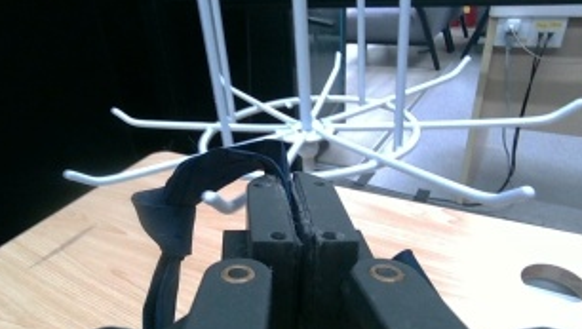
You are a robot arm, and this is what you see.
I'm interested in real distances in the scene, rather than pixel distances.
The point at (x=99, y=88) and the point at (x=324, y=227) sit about 4.3 ft from each other.
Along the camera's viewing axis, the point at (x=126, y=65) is 4.3 ft out.
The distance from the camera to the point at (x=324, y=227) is 0.3 ft.
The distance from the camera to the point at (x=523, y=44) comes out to 4.2 ft.
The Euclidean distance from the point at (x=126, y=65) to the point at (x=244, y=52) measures 1.3 ft.
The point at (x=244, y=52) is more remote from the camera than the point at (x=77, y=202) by 2.7 ft.
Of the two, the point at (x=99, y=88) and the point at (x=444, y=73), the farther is the point at (x=444, y=73).
